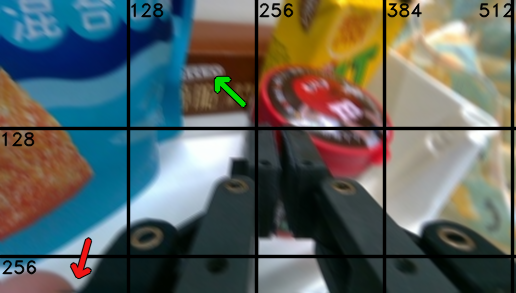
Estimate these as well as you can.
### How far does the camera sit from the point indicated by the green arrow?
It's about 18.3 centimeters away.

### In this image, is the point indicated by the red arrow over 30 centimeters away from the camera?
No.

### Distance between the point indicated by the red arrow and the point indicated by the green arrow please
Approximately 13.4 centimeters.

